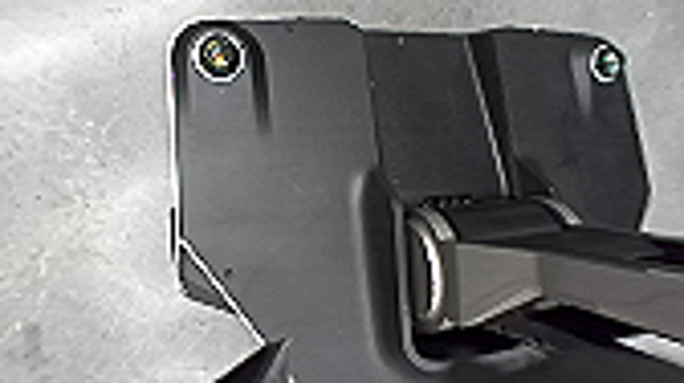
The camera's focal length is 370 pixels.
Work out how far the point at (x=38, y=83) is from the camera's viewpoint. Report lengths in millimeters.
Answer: 634 mm.
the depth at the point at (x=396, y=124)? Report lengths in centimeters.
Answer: 49.2 cm.
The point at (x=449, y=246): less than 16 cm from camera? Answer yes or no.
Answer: No.
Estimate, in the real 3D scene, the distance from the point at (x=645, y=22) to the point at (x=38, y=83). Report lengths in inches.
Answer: 54.8 in.
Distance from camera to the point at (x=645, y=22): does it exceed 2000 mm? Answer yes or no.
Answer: No.
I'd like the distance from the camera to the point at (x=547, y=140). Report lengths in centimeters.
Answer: 50.6 cm.
